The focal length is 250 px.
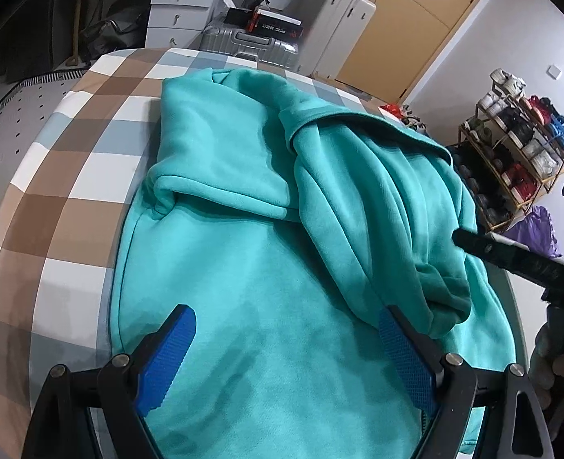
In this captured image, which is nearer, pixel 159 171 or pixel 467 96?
pixel 159 171

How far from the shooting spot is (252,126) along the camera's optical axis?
0.789 ft

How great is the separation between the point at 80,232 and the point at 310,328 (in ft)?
0.672

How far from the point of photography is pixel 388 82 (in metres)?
1.772

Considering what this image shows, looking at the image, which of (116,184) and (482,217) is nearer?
(116,184)

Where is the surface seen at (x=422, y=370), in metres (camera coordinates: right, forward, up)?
(0.048, 0.065, -0.047)

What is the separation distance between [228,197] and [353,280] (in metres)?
0.119

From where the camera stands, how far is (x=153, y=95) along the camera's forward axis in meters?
0.280

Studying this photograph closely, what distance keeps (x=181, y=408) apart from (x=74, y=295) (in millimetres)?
112

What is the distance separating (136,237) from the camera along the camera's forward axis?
16.7 centimetres

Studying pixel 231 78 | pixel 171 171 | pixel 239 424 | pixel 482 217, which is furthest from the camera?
pixel 482 217

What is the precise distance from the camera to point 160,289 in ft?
0.503

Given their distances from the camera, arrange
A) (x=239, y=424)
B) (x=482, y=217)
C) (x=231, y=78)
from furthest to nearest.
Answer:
(x=482, y=217) → (x=231, y=78) → (x=239, y=424)

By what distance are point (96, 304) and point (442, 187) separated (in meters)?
0.382

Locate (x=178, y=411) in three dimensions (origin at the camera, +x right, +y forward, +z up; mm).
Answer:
(-66, 116, -112)

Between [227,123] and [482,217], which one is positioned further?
[482,217]

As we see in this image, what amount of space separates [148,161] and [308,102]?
176 mm

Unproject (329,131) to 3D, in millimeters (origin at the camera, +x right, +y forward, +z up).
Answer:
(46, 232, 97)

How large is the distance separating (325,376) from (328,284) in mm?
78

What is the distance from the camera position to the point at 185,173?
0.572 feet

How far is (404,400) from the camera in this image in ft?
0.556

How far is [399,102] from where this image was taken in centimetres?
193.0

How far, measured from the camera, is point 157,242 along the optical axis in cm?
16.9
